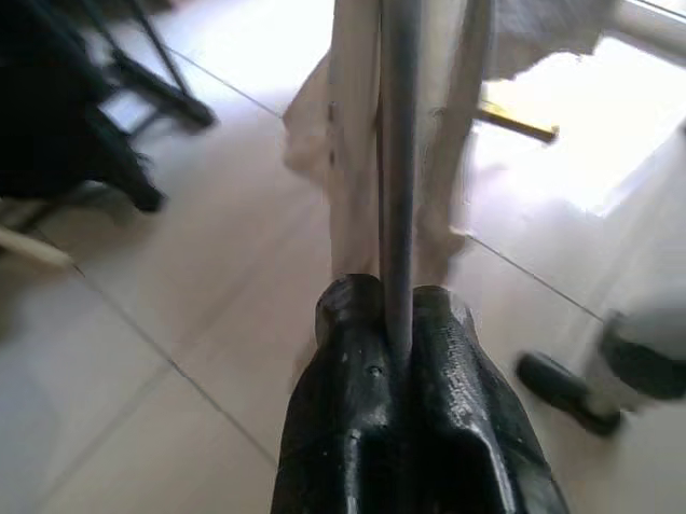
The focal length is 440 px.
What's the range from the camera to the spot at pixel 537,100?
A. 142.8 cm B. 97.3 cm
Answer: B. 97.3 cm
What's the depth of the spot at pixel 563,119 in this frame?
A. 50.3 cm B. 95.5 cm
Answer: B. 95.5 cm
Tell me the distance from the viewpoint to the spot at pixel 589,401.
A. 31.8 cm B. 100.7 cm C. 68.5 cm D. 46.7 cm
Answer: C. 68.5 cm
